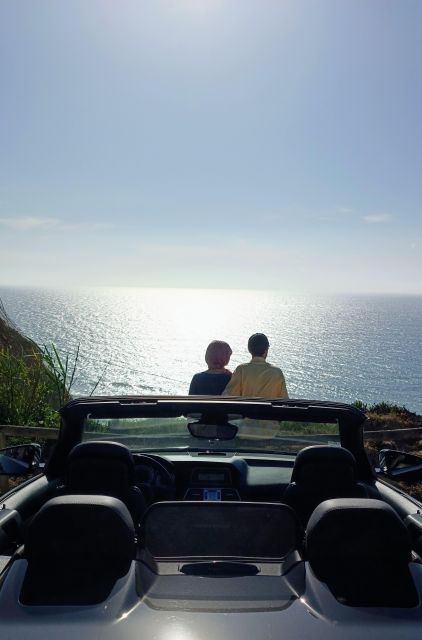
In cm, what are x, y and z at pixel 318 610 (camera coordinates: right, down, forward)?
(30, 82, 203)

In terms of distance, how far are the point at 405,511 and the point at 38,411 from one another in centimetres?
807

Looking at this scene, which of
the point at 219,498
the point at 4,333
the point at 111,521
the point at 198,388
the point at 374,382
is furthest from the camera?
the point at 374,382

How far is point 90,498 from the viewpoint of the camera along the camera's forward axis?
7.59ft

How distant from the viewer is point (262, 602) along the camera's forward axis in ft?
6.81

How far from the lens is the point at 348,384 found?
65.1 metres

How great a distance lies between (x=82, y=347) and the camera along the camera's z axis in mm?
75500

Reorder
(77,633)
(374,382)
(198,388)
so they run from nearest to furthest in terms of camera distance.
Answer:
1. (77,633)
2. (198,388)
3. (374,382)

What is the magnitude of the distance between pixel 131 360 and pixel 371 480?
72253 mm

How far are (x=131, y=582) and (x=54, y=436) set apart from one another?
6250mm

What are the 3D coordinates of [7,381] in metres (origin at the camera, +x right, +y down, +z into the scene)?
(-2.96, 0.89, 10.44)

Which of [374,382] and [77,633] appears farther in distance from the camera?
[374,382]

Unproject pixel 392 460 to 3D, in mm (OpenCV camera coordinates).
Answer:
(932, 721, 3684)

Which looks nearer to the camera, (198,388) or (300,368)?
(198,388)

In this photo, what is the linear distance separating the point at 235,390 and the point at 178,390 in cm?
5471

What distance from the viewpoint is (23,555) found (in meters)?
2.33

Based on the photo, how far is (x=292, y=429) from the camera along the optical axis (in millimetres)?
3957

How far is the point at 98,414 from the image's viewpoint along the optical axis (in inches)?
131

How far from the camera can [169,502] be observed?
2.50 m

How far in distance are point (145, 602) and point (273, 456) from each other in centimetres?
226

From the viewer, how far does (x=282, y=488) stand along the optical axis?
13.1 ft

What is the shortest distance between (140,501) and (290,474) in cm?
118
